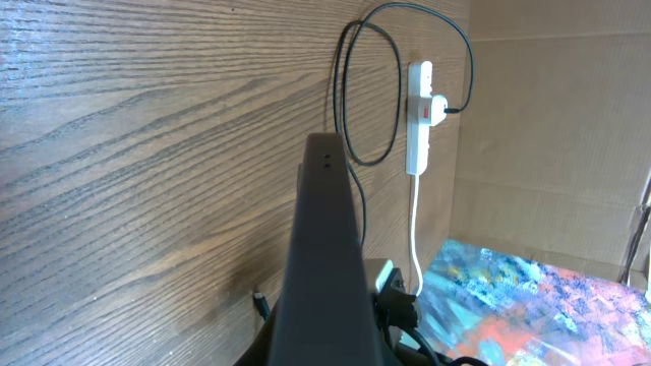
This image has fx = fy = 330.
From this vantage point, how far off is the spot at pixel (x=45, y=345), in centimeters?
19 centimeters.
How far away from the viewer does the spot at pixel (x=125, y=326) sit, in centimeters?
Its depth is about 23 centimeters.
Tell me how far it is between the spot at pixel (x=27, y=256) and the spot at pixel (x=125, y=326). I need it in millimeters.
Best guess: 83 millimeters.
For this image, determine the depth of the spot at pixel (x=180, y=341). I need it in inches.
11 inches or so.
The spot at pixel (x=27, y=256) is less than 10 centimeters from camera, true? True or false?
false
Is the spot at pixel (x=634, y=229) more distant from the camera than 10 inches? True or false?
true
